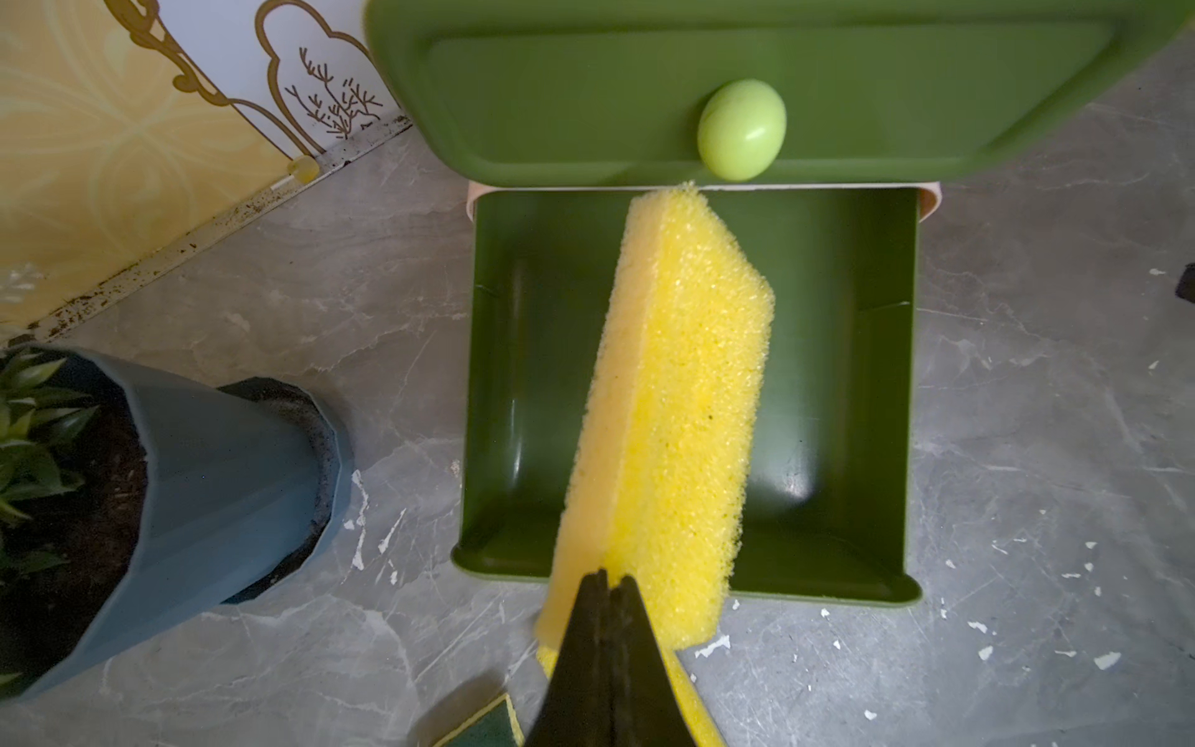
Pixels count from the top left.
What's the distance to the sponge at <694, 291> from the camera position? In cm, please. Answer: ~12.0 cm
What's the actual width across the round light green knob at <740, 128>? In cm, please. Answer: ~2.3 cm
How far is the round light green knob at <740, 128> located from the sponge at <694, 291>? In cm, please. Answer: ~4.2 cm
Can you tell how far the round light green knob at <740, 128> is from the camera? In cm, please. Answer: ~11.2 cm
